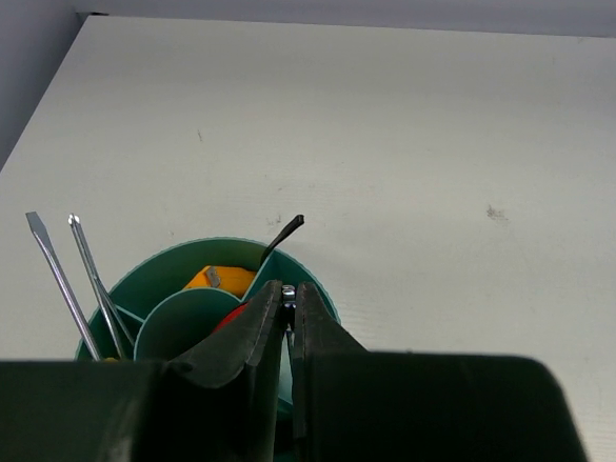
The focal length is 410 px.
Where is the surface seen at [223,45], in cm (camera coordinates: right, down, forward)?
(-10.1, -22.2, 49.8)

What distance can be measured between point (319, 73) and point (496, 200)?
0.777 ft

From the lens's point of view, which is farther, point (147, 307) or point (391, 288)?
point (391, 288)

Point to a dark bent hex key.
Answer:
(284, 233)

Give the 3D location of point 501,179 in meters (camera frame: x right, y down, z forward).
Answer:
(0.181, -0.048, 0.386)

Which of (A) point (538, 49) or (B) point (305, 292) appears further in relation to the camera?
(A) point (538, 49)

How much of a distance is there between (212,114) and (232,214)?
13.1 centimetres

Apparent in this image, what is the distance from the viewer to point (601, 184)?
1.247 feet

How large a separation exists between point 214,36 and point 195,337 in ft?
1.330

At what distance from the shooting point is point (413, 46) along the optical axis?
0.486 m

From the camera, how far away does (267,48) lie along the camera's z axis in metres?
0.492

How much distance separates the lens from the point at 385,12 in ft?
1.676

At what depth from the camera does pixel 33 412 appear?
3.0 centimetres

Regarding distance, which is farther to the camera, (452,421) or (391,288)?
(391,288)

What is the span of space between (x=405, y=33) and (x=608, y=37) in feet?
0.805

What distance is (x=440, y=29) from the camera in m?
0.521

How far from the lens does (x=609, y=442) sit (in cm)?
2.9

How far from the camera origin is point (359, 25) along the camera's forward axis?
1.728 feet
